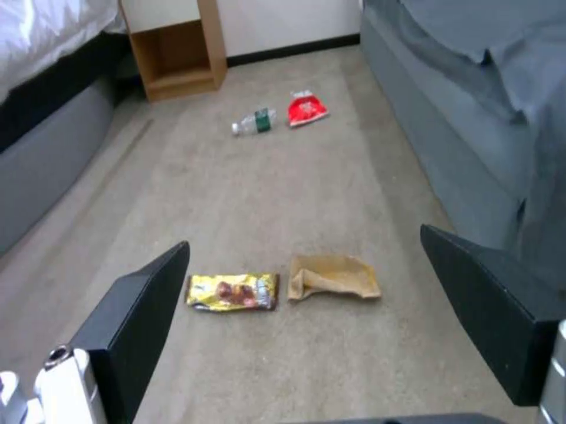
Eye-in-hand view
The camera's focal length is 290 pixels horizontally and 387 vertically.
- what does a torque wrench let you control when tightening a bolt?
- how much torque is applied
- i need the depth for the crumpled tan paper bag near (333, 276)
- 57.2 cm.
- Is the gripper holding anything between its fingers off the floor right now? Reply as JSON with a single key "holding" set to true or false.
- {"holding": false}
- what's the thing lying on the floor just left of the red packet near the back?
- a clear plastic bottle
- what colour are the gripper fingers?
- black
